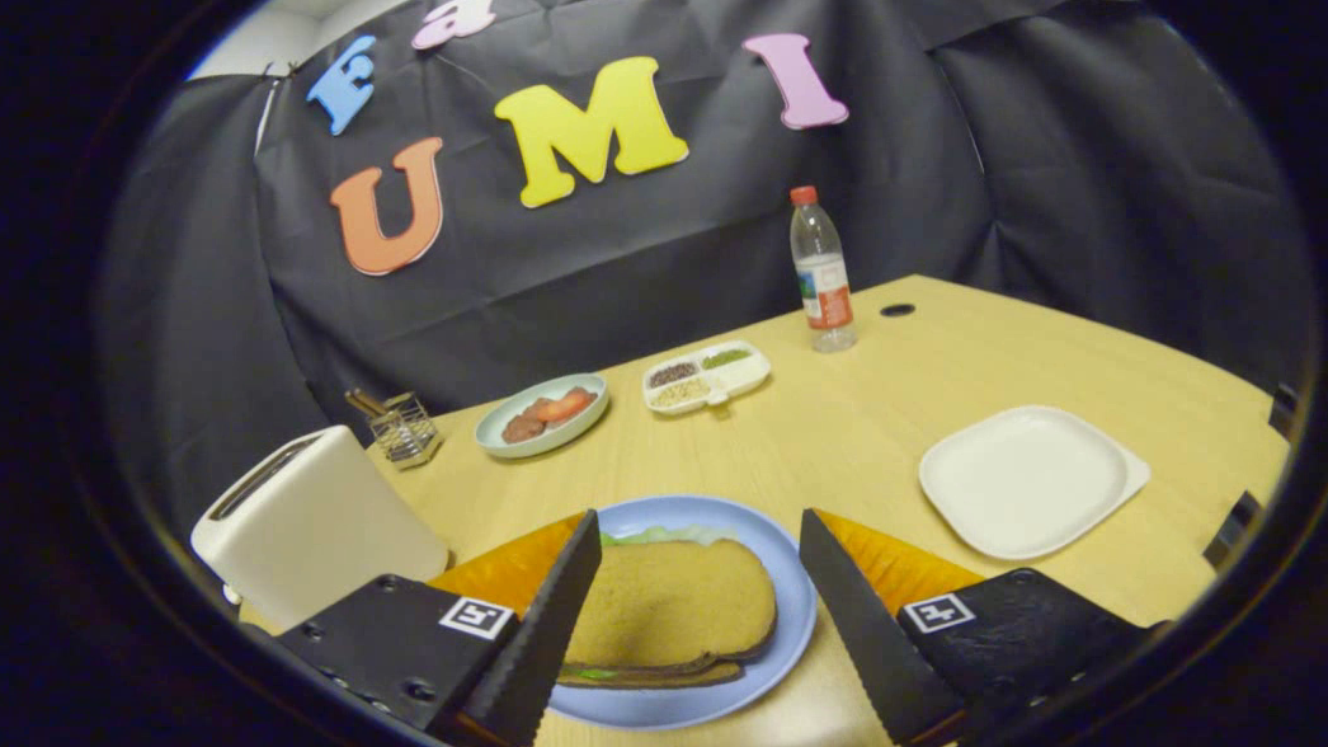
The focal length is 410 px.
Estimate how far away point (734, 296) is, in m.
0.805
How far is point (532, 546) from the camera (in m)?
0.108
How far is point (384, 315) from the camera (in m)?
0.662
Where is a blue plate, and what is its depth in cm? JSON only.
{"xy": [707, 512], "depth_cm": 24.5}
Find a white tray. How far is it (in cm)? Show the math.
Location: (730, 379)
Edge pixels: (644, 398), (764, 358)
Size in pixels = √((764 − 644)² + (398 − 358)²) = 126 px
Real size ≈ 16.1 cm
Distance = focal length × real size ÷ size in pixels = 410 × 16.1 ÷ 126 = 52.4 cm
